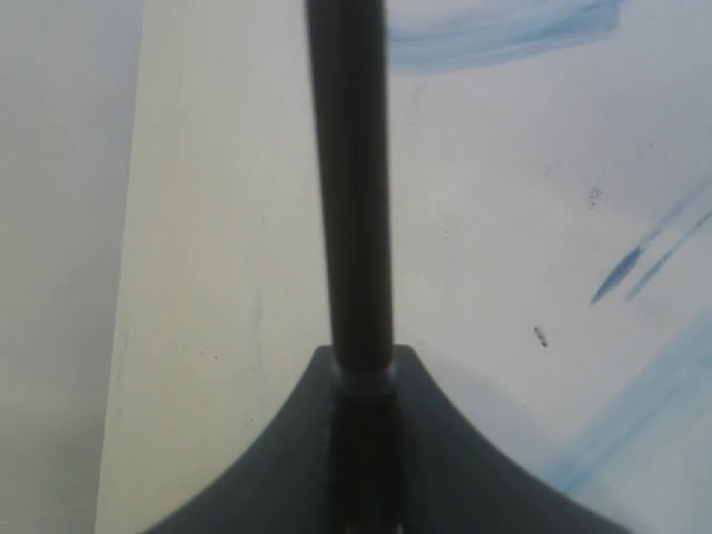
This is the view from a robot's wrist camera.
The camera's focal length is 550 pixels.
| camera-to-pixel [493, 187] distance | 19.8 centimetres. |
| camera proximity pixel [614, 471] vs pixel [234, 384] | Pixel [614, 471]. |
| measured depth of pixel [540, 231] | 18.4 centimetres. |
| pixel [307, 309] observed depth | 28.8 centimetres. |
| pixel [634, 417] depth value | 16.0 centimetres. |
| pixel [493, 187]–pixel [178, 418] distance | 32.7 centimetres. |
| pixel [178, 418] depth value | 42.0 centimetres. |
